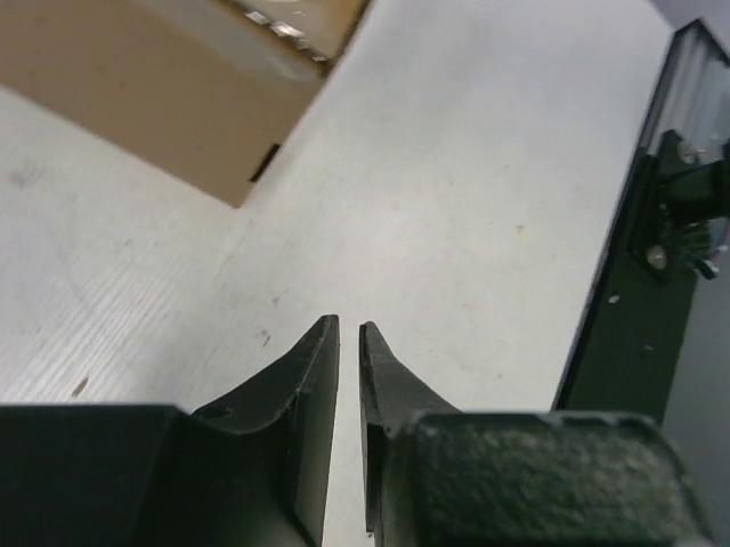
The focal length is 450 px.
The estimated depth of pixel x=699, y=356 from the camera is 20.6 in.
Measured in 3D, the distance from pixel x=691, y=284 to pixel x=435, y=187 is 14.6 in.
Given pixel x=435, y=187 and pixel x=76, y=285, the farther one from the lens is pixel x=435, y=187.
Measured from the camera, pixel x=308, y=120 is 13.7 in away.
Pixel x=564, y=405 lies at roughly 16.7 in from the camera.
